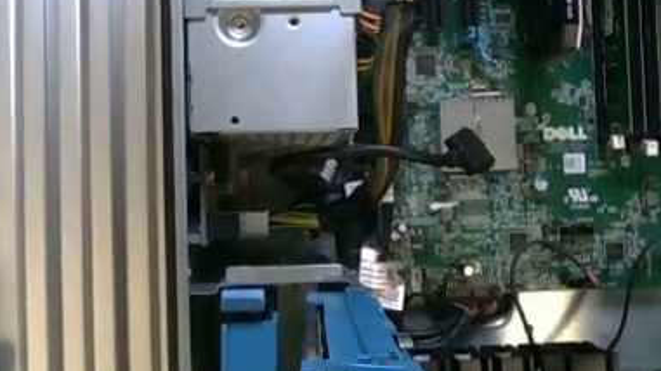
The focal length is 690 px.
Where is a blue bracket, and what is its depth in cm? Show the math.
Position in the image: (250, 319)
Edge pixels: (221, 340), (276, 340)
Span in the image = 276 - 221 = 55 px
True span ~ 2.1 cm
Depth = focal length * true span / span in the image = 690 * 2.1 / 55 = 26.3 cm
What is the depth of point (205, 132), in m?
0.26
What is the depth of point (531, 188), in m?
0.41
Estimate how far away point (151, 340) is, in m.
0.42
